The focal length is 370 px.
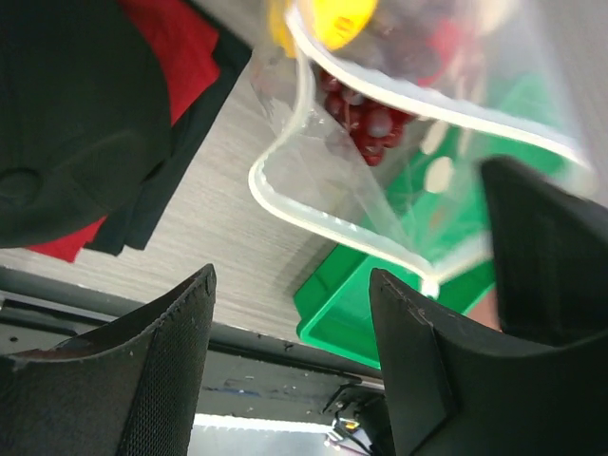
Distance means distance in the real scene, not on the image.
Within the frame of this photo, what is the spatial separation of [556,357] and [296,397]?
591 millimetres

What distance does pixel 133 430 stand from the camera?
2.90 inches

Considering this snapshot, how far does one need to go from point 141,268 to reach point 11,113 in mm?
235

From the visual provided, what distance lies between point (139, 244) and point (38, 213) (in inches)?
5.33

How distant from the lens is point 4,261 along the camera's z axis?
0.311m

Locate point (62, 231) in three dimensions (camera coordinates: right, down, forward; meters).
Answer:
(-0.143, 0.001, 0.218)

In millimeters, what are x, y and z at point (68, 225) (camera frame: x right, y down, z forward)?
(-138, -3, 216)

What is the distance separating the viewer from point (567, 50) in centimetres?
45.1

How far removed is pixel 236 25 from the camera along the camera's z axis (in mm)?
293

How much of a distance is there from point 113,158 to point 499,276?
20.5 centimetres

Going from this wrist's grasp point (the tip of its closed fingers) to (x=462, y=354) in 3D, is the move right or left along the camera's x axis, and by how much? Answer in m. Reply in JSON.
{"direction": "right", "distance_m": 0.033}

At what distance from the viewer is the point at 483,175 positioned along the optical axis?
17.6 centimetres

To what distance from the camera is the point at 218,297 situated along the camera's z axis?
42.2 centimetres

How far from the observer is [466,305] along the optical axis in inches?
21.19

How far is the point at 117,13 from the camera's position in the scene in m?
0.201

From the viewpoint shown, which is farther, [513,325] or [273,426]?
[273,426]

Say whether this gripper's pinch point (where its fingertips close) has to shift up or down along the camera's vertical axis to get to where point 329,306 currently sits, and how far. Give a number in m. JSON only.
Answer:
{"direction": "down", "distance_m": 0.066}

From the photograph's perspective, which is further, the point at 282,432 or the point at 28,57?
the point at 282,432

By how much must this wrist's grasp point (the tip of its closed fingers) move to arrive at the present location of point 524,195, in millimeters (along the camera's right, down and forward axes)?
(100, -33, 13)

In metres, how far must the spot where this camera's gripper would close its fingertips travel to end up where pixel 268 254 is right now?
0.273

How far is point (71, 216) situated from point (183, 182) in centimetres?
13.3

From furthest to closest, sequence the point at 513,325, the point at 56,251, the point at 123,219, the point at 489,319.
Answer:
the point at 489,319
the point at 123,219
the point at 56,251
the point at 513,325

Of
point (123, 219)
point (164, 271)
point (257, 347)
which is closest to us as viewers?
point (123, 219)

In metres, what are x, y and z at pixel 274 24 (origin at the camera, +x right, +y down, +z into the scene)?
(-0.025, -0.167, 0.301)

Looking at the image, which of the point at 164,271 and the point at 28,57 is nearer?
the point at 28,57

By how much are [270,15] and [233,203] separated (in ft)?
0.555

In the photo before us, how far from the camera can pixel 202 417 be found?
1.682 feet
